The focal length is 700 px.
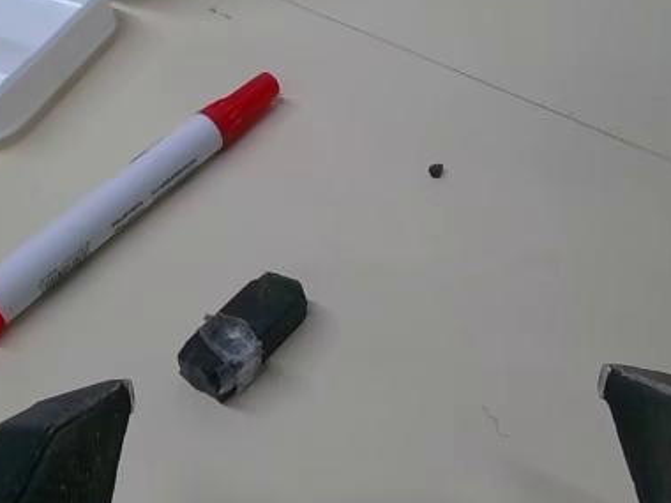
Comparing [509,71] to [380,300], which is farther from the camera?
[509,71]

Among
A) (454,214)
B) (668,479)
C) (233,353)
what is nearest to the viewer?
(668,479)

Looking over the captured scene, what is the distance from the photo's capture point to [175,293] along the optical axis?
7.83 inches

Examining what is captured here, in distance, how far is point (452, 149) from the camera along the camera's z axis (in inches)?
9.92

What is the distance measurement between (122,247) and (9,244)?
0.110ft

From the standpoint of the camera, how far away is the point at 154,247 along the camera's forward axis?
209 millimetres

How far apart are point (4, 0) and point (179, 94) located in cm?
8.5

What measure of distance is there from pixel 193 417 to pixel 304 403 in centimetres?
2.9

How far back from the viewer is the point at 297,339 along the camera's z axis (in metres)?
0.193

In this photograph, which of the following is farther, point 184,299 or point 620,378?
point 184,299

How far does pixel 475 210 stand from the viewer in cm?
23.4

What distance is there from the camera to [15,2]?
0.892 ft

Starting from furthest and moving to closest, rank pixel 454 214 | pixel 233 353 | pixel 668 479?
1. pixel 454 214
2. pixel 233 353
3. pixel 668 479

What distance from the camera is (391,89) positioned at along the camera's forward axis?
26.8cm

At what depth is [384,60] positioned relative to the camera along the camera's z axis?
0.914ft

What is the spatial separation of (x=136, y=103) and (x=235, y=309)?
10.4 cm

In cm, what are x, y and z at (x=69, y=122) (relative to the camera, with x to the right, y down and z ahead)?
(-9.0, -4.4, 23.8)

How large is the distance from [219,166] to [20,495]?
178 millimetres

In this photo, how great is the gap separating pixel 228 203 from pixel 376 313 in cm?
6.0

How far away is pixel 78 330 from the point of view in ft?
0.619

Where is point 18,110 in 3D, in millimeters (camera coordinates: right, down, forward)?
(-107, -48, 236)

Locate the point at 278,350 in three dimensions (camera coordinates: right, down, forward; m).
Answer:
(-0.016, 0.027, 0.190)

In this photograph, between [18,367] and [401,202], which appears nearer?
[18,367]
